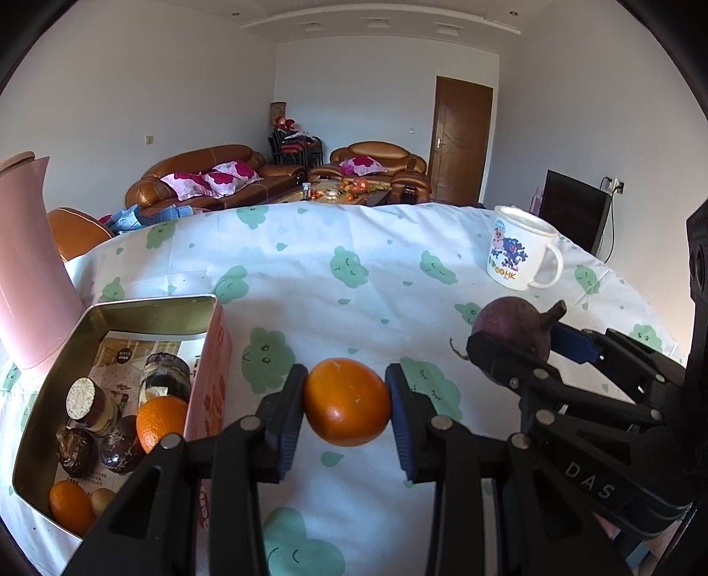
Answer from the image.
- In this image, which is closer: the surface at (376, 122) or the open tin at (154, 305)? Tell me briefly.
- The open tin at (154, 305) is closer.
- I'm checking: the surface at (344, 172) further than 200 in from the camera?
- no
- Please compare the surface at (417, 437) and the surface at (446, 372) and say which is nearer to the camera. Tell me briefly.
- The surface at (417, 437), by the look of it.
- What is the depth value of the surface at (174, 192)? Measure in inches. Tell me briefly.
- I'd say 72.3 in.
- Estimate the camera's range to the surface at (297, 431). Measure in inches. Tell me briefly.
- It's 3.5 in away.
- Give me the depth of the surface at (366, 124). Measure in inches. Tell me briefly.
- Maybe 136.2 in.
